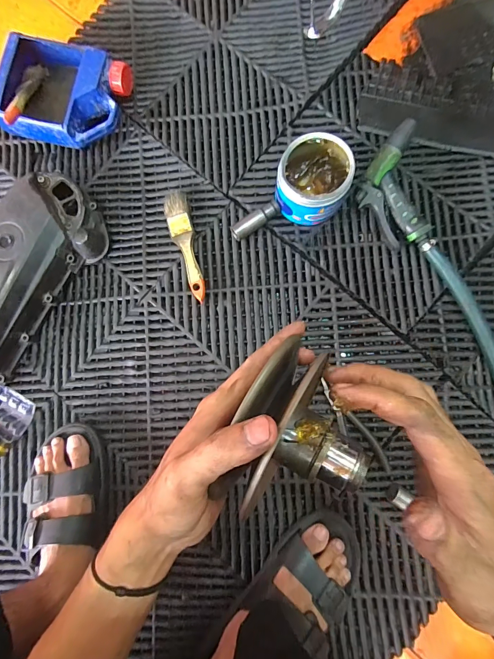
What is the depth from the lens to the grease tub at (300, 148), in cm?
50.6
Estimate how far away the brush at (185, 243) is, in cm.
54.1
